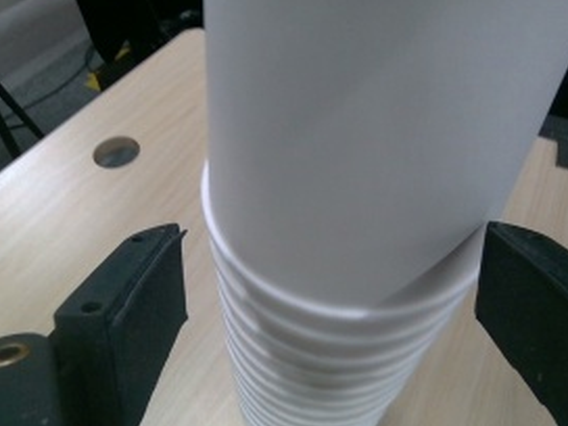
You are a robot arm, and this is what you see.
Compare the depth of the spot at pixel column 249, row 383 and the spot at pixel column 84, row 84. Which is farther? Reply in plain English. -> Out of the spot at pixel column 249, row 383 and the spot at pixel column 84, row 84, the one further from the camera is the spot at pixel column 84, row 84.
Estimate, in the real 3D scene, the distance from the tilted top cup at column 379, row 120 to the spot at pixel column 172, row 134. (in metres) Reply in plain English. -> As the crow flies, the tilted top cup at column 379, row 120 to the spot at pixel column 172, row 134 is 0.447 meters.
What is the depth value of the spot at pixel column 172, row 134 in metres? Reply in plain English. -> The spot at pixel column 172, row 134 sits 0.505 meters from the camera.
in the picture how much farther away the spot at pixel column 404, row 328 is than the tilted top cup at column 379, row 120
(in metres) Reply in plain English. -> The spot at pixel column 404, row 328 sits deeper in the scene than the tilted top cup at column 379, row 120, by 0.044 meters.
